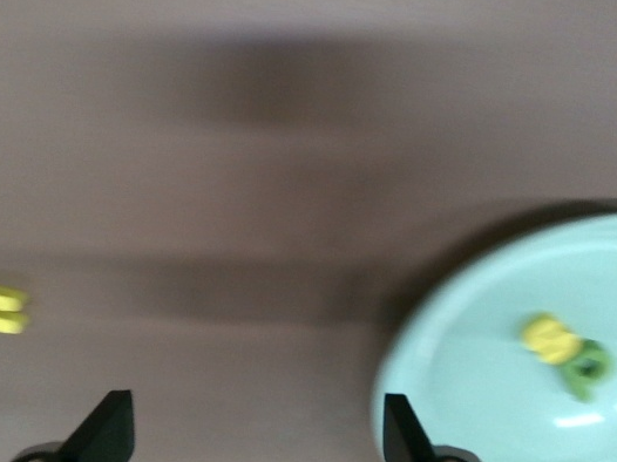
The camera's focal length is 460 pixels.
(1) i need the depth for the green plate at (524, 358)
Roughly is fine. Reply in plain English.
Solution: The depth at the green plate at (524, 358) is 9 inches.
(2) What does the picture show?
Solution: A blurry view from above of a robot gripper's two black fingers over a grayish-brown surface, with a pale turquoise plate holding small yellow and green pieces at right and another yellow piece at the left edge.
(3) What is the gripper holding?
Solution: Nothing
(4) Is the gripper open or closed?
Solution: Open
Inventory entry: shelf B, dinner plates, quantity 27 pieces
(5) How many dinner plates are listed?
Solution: The entry lists 27 pieces.
